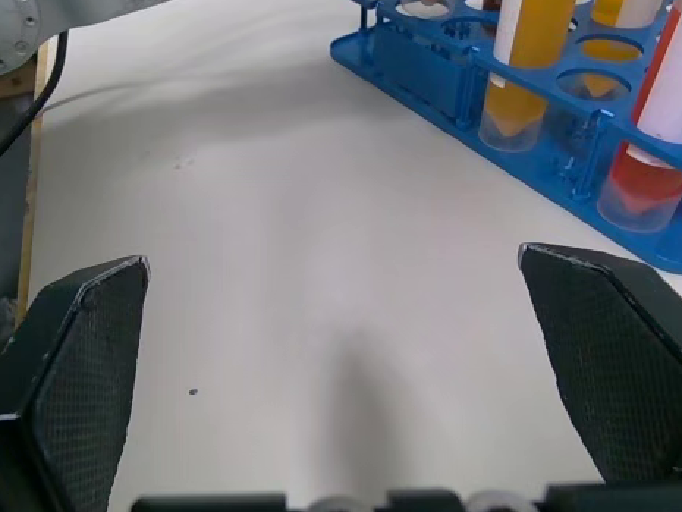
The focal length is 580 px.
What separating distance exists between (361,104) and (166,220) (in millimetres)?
127

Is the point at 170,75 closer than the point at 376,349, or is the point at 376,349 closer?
the point at 376,349

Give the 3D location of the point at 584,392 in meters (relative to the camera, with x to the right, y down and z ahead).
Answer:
(0.035, 0.020, 0.087)

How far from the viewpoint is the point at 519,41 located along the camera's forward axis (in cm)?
24.7

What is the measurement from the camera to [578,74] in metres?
0.252

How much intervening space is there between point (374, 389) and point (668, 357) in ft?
0.401

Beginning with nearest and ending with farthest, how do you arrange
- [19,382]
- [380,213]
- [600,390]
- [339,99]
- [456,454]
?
[19,382], [600,390], [456,454], [380,213], [339,99]

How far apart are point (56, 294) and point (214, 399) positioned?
0.380ft

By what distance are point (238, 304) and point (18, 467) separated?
153mm

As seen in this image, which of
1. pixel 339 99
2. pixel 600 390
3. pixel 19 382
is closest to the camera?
pixel 19 382

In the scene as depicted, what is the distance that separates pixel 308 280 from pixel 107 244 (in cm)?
8.8

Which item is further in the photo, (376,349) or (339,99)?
(339,99)

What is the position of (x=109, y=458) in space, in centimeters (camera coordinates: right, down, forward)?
(-3.1, 2.7, 7.5)

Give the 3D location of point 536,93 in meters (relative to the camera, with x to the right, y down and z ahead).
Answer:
(0.078, -0.066, 0.243)

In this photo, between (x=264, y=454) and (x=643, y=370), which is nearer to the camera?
(x=643, y=370)

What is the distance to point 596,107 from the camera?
8.85 inches

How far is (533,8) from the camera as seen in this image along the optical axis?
9.36 inches

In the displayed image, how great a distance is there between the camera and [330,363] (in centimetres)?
19.2

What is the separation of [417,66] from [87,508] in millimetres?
271

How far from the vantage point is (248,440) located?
172mm

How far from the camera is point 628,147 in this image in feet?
0.729

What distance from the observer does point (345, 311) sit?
20.8 centimetres

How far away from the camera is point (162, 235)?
239 mm
